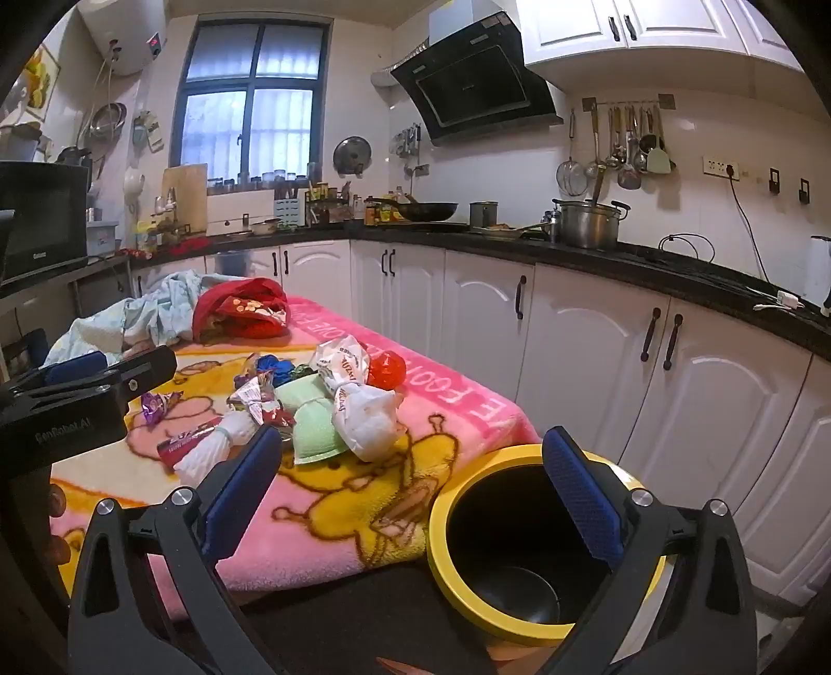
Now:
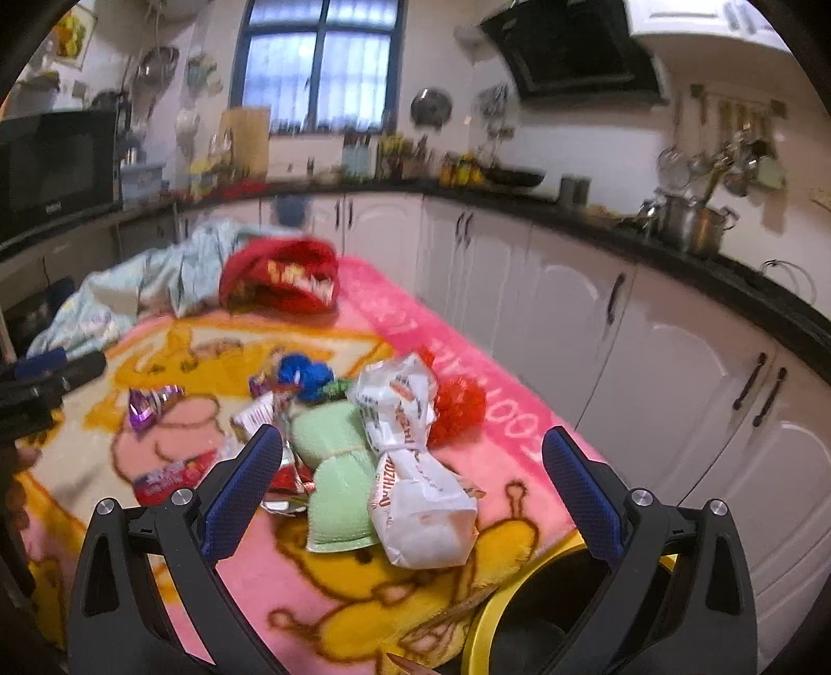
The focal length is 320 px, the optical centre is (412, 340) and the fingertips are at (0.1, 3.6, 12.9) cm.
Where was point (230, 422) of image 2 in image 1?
[227, 401]
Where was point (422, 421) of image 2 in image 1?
[360, 368]
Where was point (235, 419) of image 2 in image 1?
[231, 397]
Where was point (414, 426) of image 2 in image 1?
[355, 370]
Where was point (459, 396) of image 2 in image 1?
[385, 362]
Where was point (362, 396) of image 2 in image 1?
[319, 361]
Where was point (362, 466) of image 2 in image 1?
[325, 406]
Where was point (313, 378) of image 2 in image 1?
[282, 370]
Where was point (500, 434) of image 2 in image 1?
[422, 390]
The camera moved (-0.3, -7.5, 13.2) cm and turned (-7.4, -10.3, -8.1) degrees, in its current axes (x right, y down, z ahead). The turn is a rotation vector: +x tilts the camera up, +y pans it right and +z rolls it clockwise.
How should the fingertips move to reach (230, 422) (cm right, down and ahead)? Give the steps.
In image 1: (227, 401)
Lens distortion: too large to triangulate
Depth ≈ 25.2 cm
Right of the camera ≈ -16.7 cm
Down from the camera ≈ 7.5 cm
From the fingertips = (right, down, depth) - fingertips = (-16.7, 7.5, 25.2) - (0.1, 3.6, 12.9) = (-16.8, 3.9, 12.3) cm
Would the fingertips close on that exact spot? no
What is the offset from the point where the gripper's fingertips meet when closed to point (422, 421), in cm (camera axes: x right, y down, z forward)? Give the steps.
In image 1: (360, 368)
Lens distortion: small
Without the rotation = (360, 368) rotated by (7.4, 10.3, 8.1) degrees = (417, 323)
Disparity in y = 323 - 421 = -98 px
Pixels from centre = 323 - 340 = -17 px
Depth = (focal length * move down - pixels from centre * move ahead) / disparity = (320 * (-7.5) - (-17) * 13.2) / (-98) = (-2400 - (-224.4)) / (-98) = -2175.6 / (-98) = 22.2 cm
Right of the camera = (x - centre x) * depth / focal length = (422 - 412) * 22.2 / 320 = 0.7 cm
Down from the camera = (y - centre y) * depth / focal length = (421 - 340) * 22.2 / 320 = 5.6 cm
From the fingertips = (right, down, depth) - fingertips = (0.7, 5.6, 22.2) - (0.1, 3.6, 12.9) = (0.6, 2.0, 9.3) cm
Would the fingertips close on that exact spot? no
